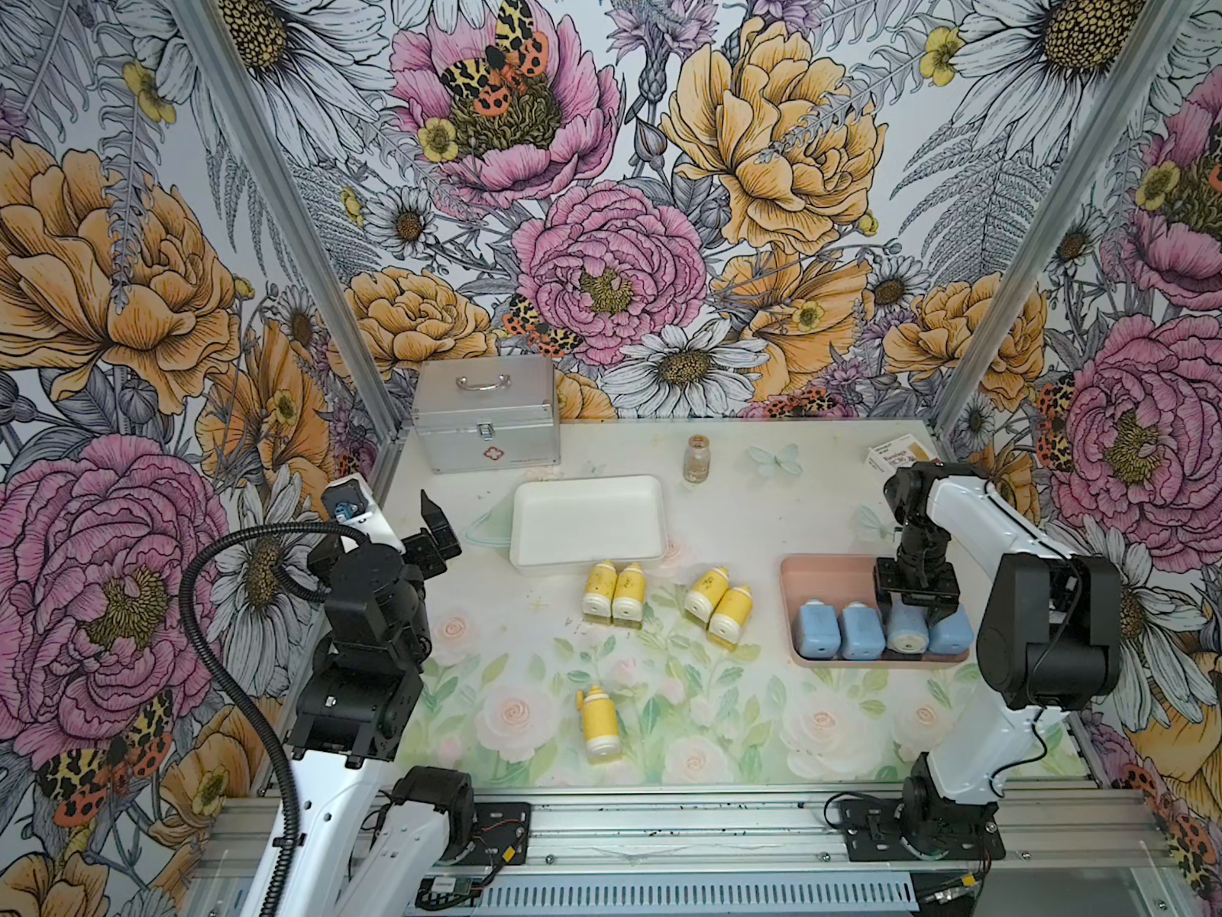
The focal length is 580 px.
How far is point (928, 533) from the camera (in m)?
0.74
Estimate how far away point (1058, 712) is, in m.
0.53
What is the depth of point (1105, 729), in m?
0.85
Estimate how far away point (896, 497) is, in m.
0.81
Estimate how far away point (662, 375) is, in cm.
119.0
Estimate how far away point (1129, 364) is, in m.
0.80
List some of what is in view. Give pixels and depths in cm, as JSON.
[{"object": "silver metal case", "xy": [468, 414], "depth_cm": 105.8}, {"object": "small glass bottle", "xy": [696, 458], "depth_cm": 111.1}]
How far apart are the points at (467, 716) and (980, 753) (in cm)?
66.1
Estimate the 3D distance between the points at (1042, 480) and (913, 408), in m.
0.34
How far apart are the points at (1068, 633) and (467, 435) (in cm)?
92.4
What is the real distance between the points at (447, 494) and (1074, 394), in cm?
108.3
